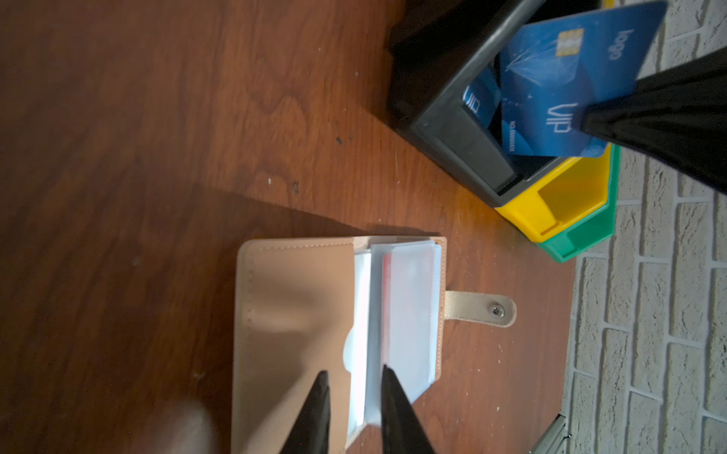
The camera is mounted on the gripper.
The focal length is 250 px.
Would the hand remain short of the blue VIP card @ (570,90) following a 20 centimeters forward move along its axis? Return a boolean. False
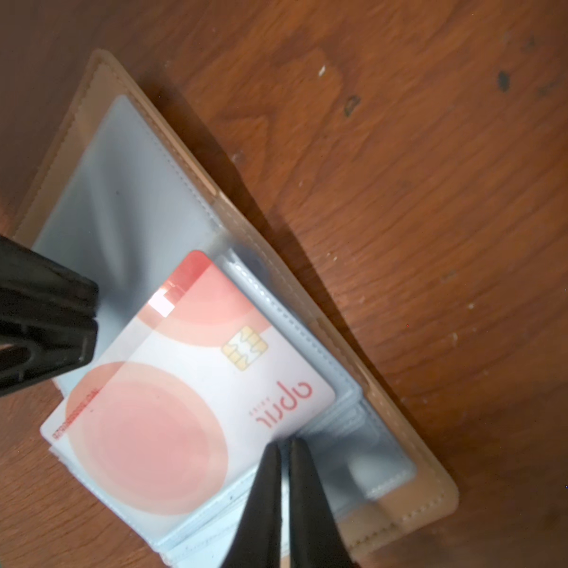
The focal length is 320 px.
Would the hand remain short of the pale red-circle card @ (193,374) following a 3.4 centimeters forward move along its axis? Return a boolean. False
